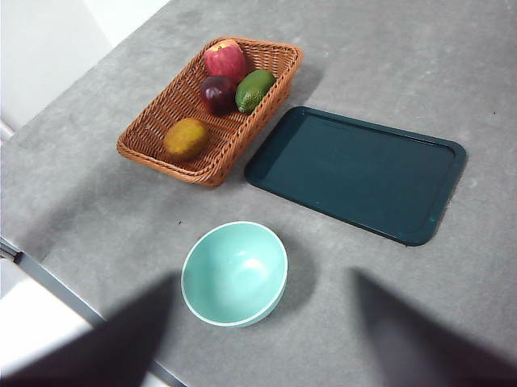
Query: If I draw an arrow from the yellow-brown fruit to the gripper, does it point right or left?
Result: Right
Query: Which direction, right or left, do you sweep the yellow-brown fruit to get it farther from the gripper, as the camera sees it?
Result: Left
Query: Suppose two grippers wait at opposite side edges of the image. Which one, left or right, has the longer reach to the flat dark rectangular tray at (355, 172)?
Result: Left
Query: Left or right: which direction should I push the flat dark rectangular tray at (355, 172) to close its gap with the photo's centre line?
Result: Left
